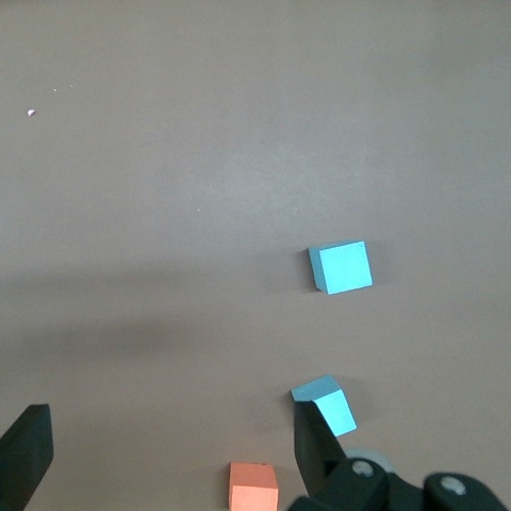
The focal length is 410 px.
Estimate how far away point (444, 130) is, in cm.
56.9
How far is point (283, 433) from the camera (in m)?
0.604
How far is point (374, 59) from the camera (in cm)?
56.3
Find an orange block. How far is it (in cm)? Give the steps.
Pixel: (254, 490)
Opposite edges: (230, 486), (277, 486)
Apparent span = 277 - 230 = 47 px
Real span ≈ 6.3 cm
Distance from the camera = focal length × real span / apparent span = 410 × 6.3 / 47 = 55.0 cm
